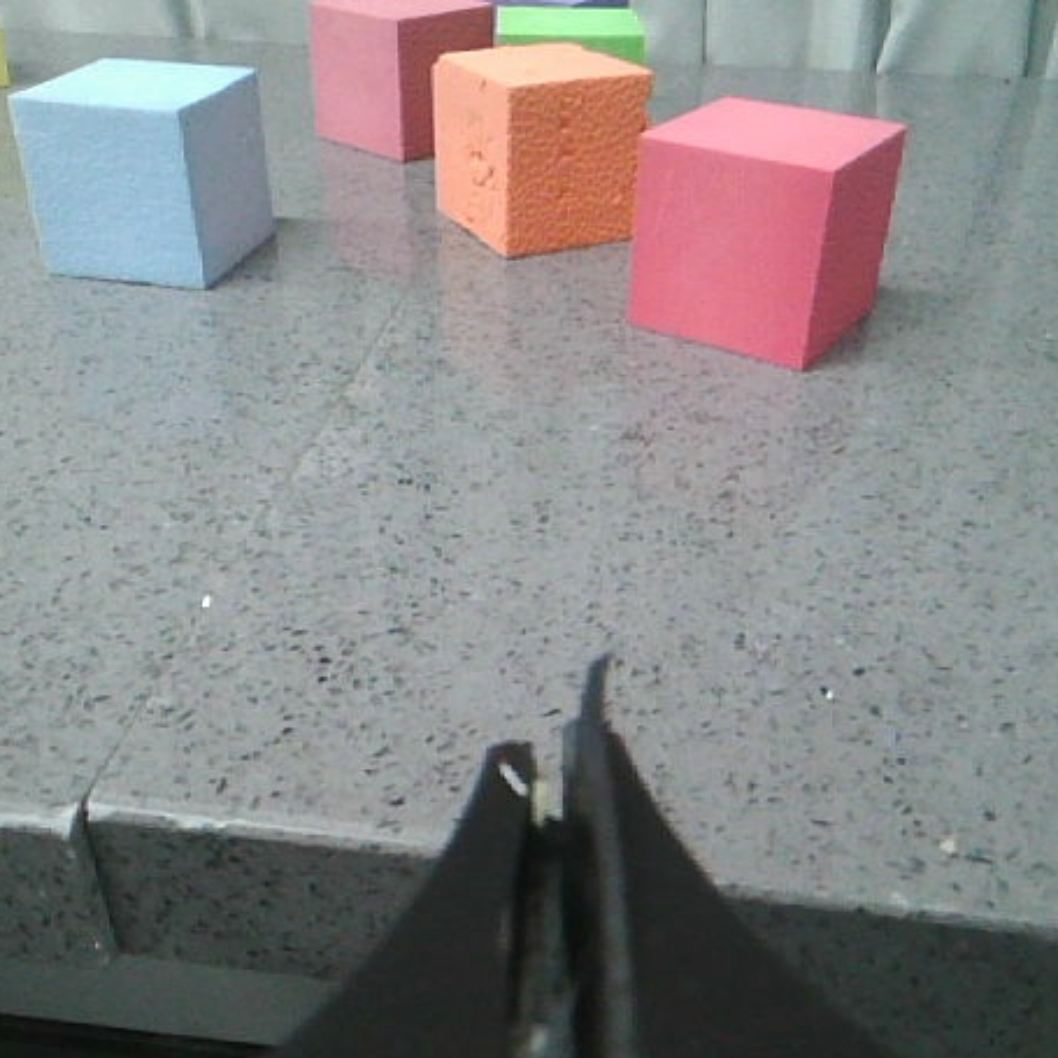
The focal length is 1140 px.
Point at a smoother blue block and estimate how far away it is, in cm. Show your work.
Pixel: (143, 152)
Edges: (28, 188), (263, 160)
Apparent span = √((263 − 28)² + (188 − 160)²) = 237 px
Actual span ≈ 8.0 cm
Distance = focal length × actual span ÷ apparent span = 1140 × 8.0 ÷ 237 = 38.5 cm
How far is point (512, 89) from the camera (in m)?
0.390
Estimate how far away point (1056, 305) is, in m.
0.393
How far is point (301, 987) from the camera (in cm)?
22.7
